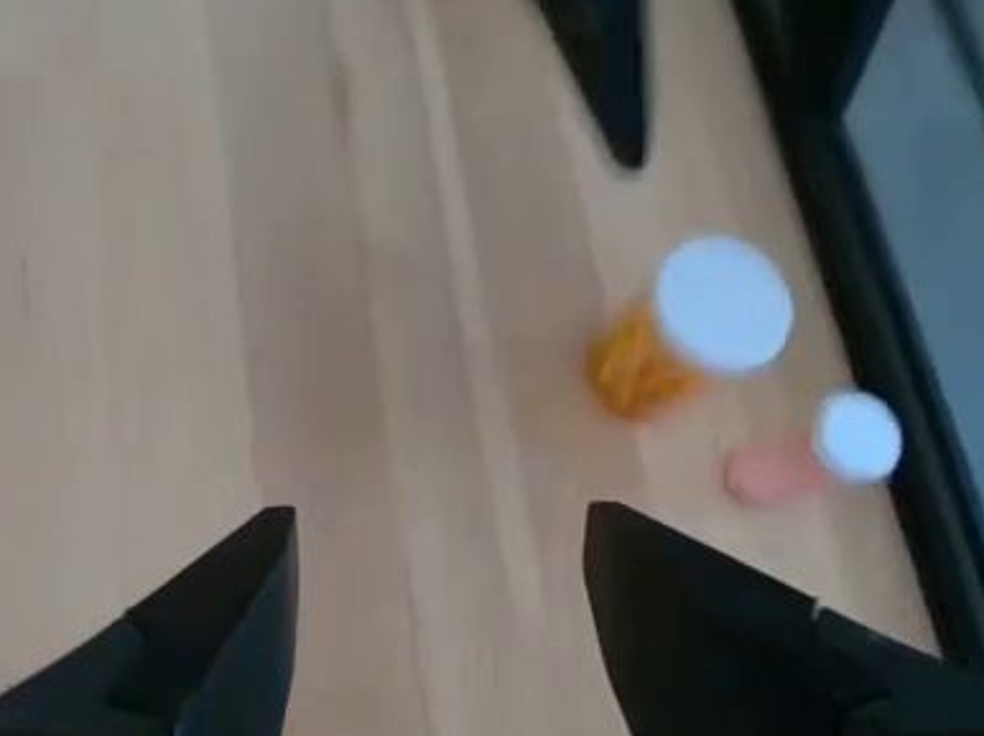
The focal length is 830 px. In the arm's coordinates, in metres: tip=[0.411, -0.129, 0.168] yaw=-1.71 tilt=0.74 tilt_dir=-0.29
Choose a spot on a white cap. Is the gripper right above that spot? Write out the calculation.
White cap: pixel (720, 286)
Spot straight below the gripper: (337, 658)
Error right in the image: about 0.110 m
Error up in the image: about 0.108 m
Image right, in the arm's axes = (cos(yaw), sin(yaw)) = (cos(-1.71), sin(-1.71)) = (-0.139, -0.990)
Image up, in the arm's axes = (-sin(yaw), cos(yaw)) = (0.990, -0.139)
Move = error right * image right + error up * image up = 0.110 * (-0.139, -0.990) + 0.108 * (0.990, -0.139) = (0.092, -0.124) m
Goal = tip + move = (0.411, -0.129) + (0.092, -0.124) = (0.503, -0.253) m
Length of the move = sqrt(0.092^2 + (-0.124)^2) = 0.154 m
Lined up (within 0.02 m)? 0.154 >= 0.02, so no
